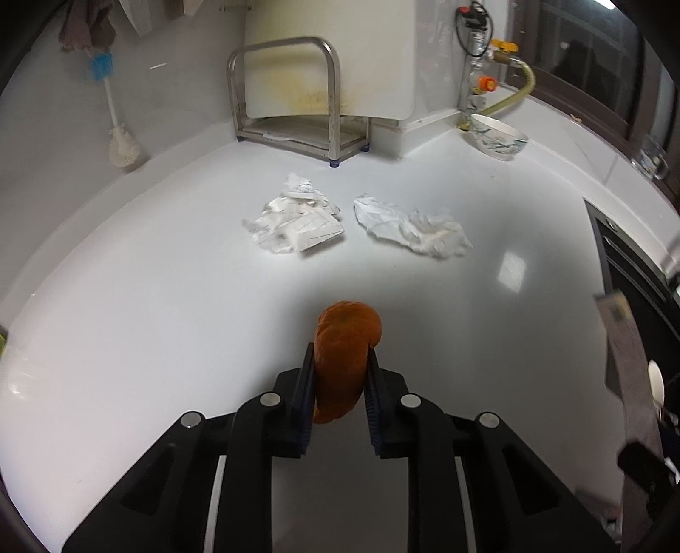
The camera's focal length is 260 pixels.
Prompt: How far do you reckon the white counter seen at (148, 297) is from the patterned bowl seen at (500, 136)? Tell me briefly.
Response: About 0.519 m, straight-line.

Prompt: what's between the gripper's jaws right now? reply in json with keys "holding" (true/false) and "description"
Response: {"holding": true, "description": "an orange, rounded, lumpy object"}

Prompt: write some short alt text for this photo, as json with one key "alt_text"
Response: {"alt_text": "a black two-fingered gripper over a white kitchen counter, with crumpled white tissues, a metal rack and a bowl further back"}

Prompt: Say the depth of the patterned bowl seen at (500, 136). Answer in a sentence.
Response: That's 0.321 m.

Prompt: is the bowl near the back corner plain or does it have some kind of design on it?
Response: it has a dark leafy-looking design on its white outside.

